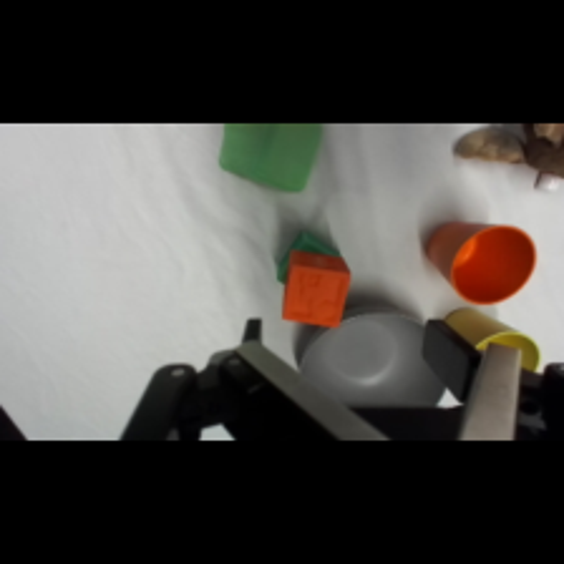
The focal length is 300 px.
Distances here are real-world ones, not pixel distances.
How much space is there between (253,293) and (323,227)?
0.397 feet

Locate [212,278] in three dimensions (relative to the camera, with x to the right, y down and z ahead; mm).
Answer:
(-89, -10, 386)

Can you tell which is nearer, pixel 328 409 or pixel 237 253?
pixel 328 409

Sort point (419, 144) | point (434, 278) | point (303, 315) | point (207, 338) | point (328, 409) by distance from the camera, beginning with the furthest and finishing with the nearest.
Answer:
point (207, 338) → point (434, 278) → point (419, 144) → point (303, 315) → point (328, 409)

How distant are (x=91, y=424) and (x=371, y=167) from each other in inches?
21.21

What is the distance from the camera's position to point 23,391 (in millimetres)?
447

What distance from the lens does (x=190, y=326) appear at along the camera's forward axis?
1.344 ft

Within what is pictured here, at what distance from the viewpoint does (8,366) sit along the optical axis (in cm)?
43.2

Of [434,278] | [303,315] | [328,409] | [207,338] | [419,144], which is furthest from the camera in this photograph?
[207,338]

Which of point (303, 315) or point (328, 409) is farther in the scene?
point (303, 315)

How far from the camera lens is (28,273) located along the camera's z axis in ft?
1.262

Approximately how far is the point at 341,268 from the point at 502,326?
0.205m

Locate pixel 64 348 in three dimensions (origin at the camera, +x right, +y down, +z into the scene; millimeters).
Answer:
(-303, 87, 422)

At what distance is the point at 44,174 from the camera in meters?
0.345

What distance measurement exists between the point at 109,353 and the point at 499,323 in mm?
497

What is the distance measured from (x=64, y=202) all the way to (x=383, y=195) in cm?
37.1

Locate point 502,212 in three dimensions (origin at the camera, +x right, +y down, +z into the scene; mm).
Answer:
(256, -86, 356)

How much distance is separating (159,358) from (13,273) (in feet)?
0.687

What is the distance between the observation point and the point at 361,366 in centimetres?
42.4

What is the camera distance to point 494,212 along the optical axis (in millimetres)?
356

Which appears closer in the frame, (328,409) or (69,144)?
(328,409)

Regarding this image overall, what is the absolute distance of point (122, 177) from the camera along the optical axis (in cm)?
34.5

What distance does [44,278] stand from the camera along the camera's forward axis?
1.269 feet
